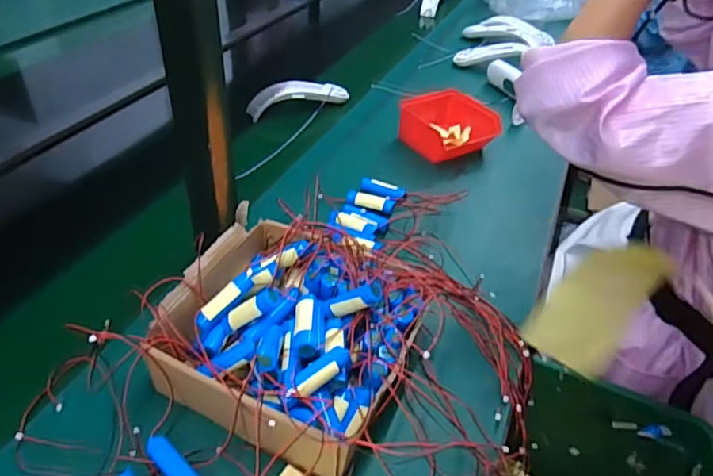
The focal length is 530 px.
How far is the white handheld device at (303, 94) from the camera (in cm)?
99.8
